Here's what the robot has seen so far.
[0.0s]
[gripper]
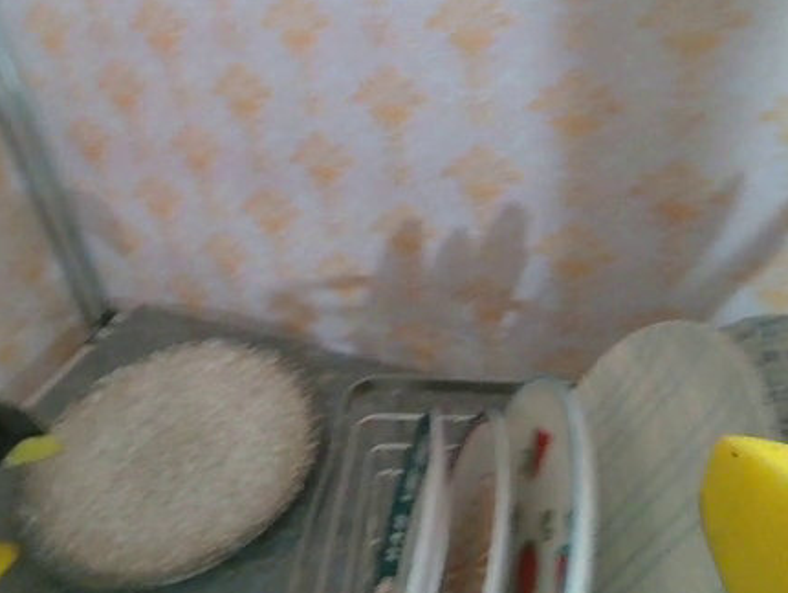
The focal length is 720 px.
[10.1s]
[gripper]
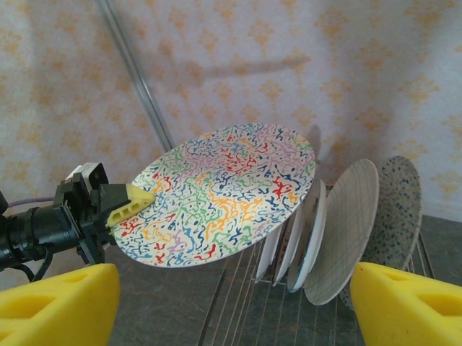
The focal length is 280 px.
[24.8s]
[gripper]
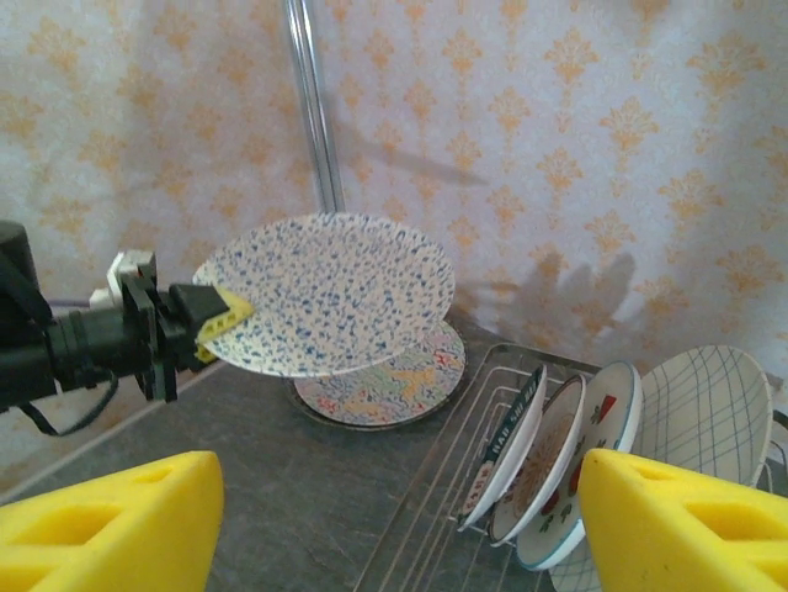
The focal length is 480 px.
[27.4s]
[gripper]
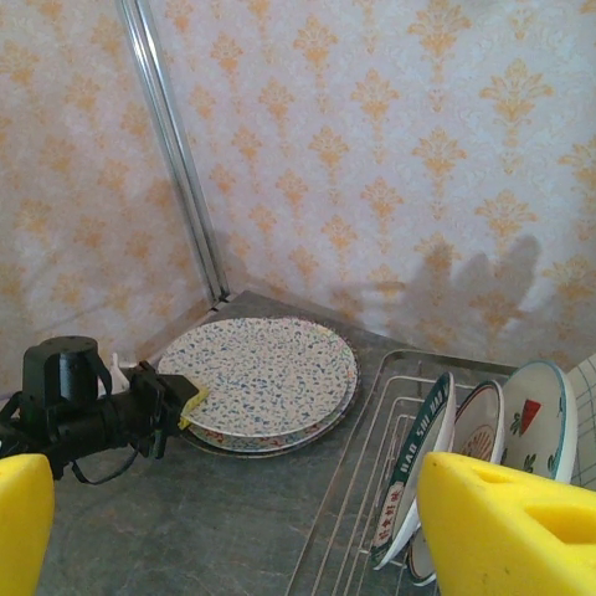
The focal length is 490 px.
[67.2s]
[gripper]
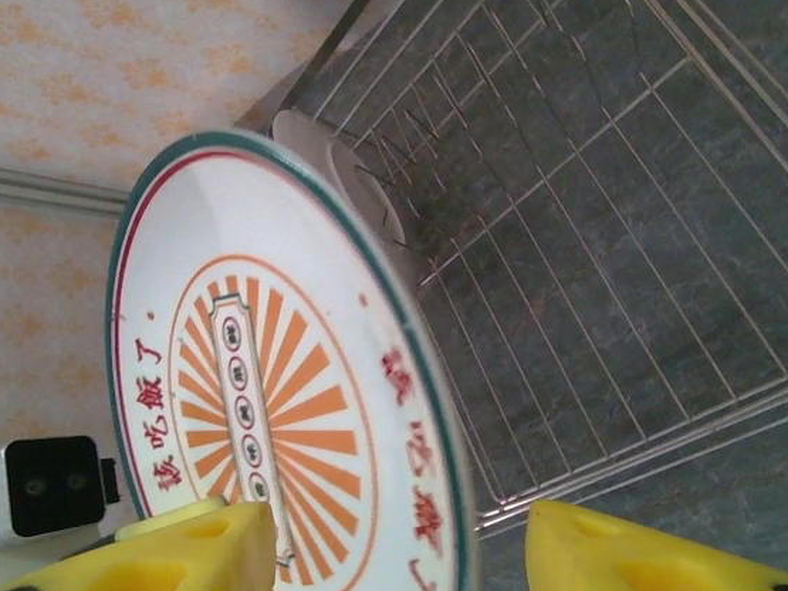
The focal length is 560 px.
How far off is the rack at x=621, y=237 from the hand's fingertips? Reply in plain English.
Straight-line range from the fingertips to the rack at x=621, y=237: 35.2 centimeters.
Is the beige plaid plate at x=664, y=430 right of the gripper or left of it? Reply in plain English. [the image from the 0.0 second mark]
To center on the beige plaid plate at x=664, y=430, the arm must translate right.
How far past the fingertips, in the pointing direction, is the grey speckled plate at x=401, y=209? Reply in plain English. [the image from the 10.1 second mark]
Ignoring sideways offset, the grey speckled plate at x=401, y=209 is ahead of the fingertips along the gripper's pointing direction by 26.3 centimeters.
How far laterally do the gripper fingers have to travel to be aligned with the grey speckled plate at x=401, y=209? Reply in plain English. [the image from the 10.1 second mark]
The TCP must translate sideways to align with the grey speckled plate at x=401, y=209, by 23.5 centimeters right.
